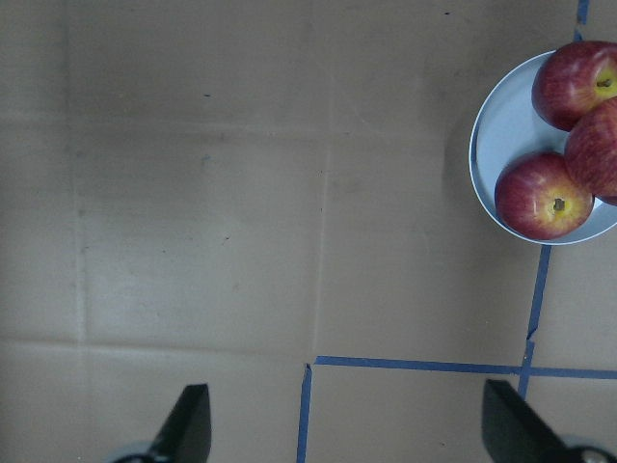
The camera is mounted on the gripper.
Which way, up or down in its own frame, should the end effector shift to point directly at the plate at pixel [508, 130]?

Go up.

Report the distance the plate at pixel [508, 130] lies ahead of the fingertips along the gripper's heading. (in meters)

0.289 meters ahead.

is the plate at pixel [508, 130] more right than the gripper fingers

Yes.

